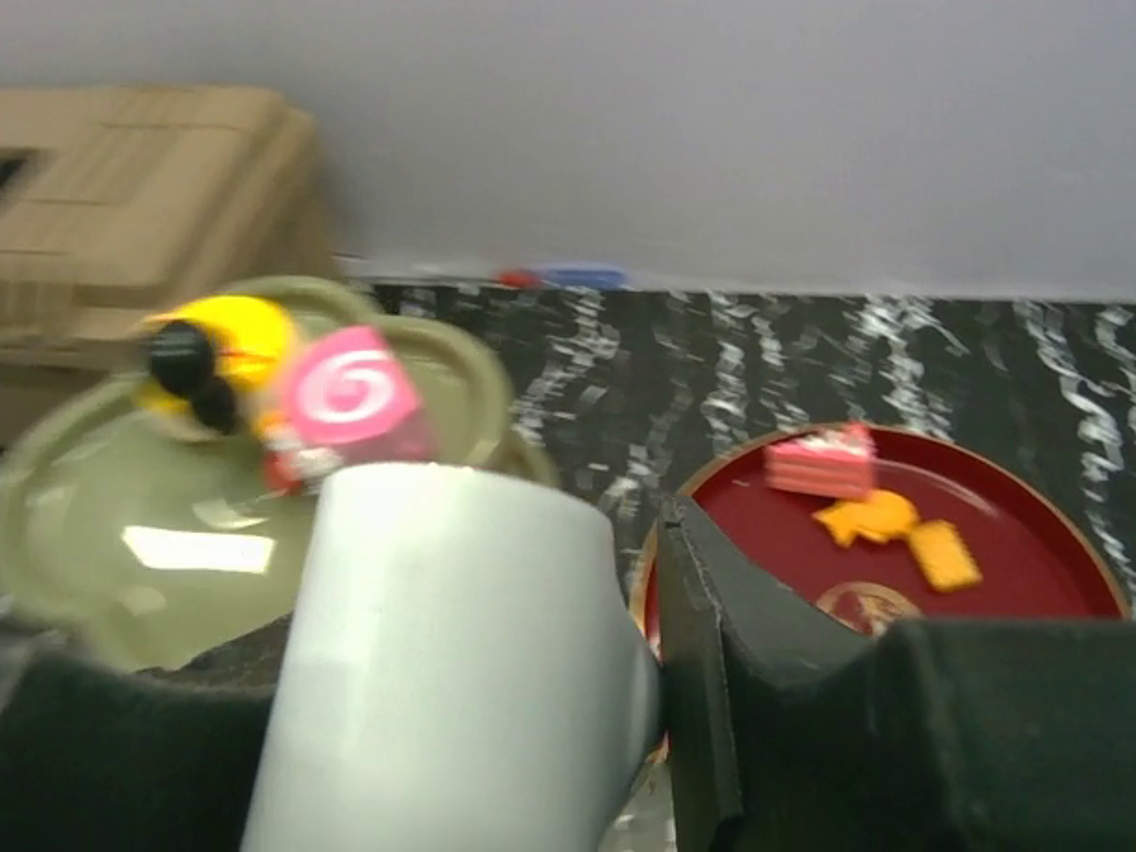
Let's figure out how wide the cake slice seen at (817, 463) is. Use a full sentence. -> Side to side, the width of the cake slice seen at (817, 463) is about 45 millimeters.
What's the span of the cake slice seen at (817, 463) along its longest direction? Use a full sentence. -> End to end, the cake slice seen at (817, 463) spans about 74 millimeters.
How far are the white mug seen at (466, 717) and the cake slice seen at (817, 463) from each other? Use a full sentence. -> From the white mug seen at (466, 717) to the cake slice seen at (817, 463) it is 510 millimeters.
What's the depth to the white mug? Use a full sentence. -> The camera sees the white mug at a depth of 70 millimeters.
